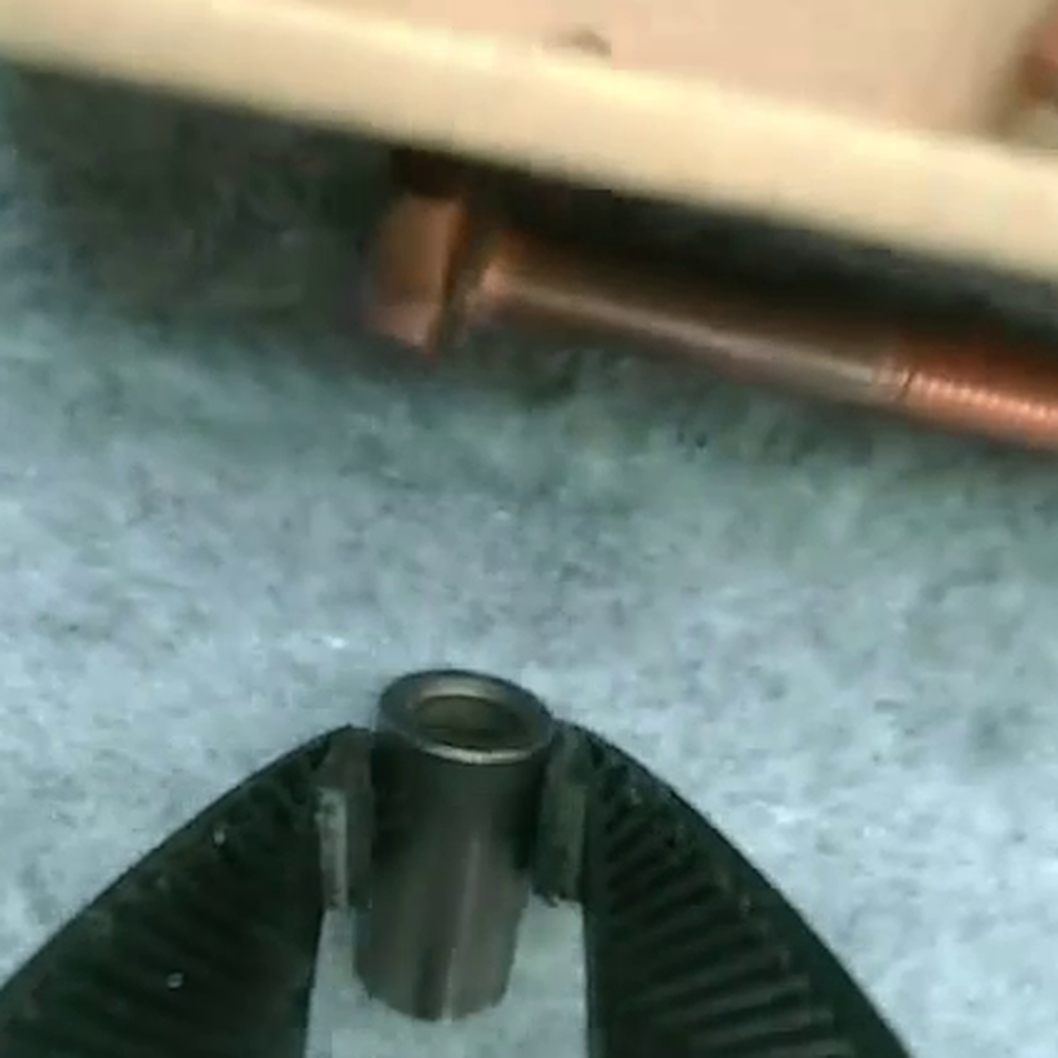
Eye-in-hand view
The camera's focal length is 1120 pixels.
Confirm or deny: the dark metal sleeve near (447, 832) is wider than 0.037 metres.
no
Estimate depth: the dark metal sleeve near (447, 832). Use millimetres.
Depth: 110 millimetres.
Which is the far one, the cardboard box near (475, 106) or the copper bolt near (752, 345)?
The copper bolt, I'd say.
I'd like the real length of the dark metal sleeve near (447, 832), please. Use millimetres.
Around 37 millimetres long.
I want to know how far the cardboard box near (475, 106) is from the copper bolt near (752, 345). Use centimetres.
Close to 5.3 centimetres.
